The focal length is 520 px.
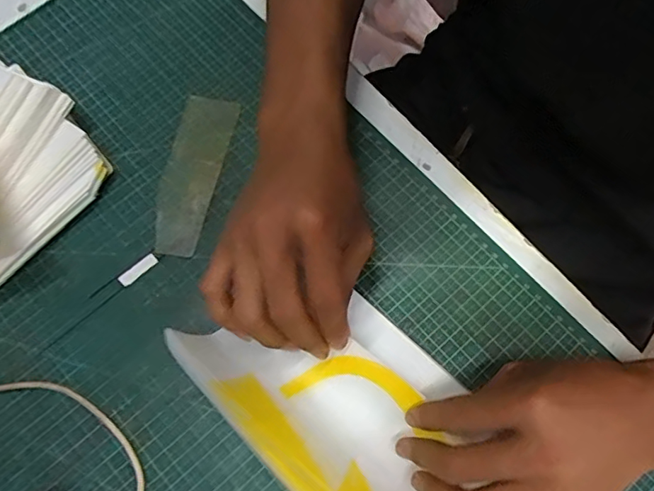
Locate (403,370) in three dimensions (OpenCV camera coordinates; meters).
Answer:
(0.050, 0.080, 0.323)

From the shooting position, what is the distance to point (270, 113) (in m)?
0.33

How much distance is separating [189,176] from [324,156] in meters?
0.13

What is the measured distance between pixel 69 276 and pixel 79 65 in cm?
17.3

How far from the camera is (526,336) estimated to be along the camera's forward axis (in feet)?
1.06

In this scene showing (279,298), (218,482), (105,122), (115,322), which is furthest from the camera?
(105,122)

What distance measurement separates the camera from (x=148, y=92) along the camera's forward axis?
426mm

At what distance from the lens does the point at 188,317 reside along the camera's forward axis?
1.175 feet

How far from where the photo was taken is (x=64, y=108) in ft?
1.31

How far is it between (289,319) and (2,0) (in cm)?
38.8

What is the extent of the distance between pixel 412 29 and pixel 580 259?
856mm

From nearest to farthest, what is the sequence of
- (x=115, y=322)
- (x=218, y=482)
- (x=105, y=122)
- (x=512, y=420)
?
(x=512, y=420), (x=218, y=482), (x=115, y=322), (x=105, y=122)

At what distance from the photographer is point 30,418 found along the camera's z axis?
351 mm

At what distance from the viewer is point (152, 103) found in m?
0.42

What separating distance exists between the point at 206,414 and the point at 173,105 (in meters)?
0.23

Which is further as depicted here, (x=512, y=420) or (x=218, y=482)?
(x=218, y=482)

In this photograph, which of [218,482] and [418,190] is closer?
[218,482]

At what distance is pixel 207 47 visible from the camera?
1.434ft

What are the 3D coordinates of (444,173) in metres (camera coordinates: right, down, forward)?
(0.087, -0.051, 0.375)

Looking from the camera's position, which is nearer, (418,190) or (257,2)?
(418,190)

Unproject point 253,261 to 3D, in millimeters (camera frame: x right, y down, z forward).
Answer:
(-38, 9, 287)

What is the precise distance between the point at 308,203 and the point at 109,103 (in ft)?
0.77

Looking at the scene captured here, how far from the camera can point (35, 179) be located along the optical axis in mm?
387
